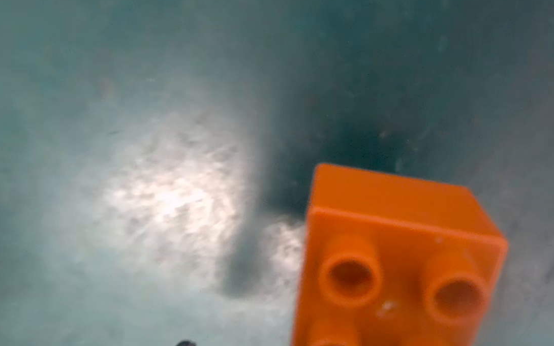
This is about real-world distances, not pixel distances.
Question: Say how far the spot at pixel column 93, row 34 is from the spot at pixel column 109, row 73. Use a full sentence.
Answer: Measured point to point, the spot at pixel column 93, row 34 and the spot at pixel column 109, row 73 are 0.9 centimeters apart.

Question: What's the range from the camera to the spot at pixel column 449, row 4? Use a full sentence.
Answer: The distance between the camera and the spot at pixel column 449, row 4 comes out to 7.6 centimeters.

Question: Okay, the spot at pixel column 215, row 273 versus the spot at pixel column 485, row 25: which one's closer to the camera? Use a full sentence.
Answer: The nearer to the camera, of the spot at pixel column 215, row 273 and the spot at pixel column 485, row 25, is the spot at pixel column 485, row 25.

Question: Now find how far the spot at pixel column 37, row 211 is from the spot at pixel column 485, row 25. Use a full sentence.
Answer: A straight line from the spot at pixel column 485, row 25 to the spot at pixel column 37, row 211 would be 13.8 centimeters long.

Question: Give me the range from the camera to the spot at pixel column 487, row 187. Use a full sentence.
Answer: The estimated depth of the spot at pixel column 487, row 187 from the camera is 8.9 centimeters.

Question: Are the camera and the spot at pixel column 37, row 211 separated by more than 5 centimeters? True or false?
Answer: True.

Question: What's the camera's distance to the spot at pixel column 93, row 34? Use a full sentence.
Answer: Measured from the camera, the spot at pixel column 93, row 34 is 9.2 centimeters away.

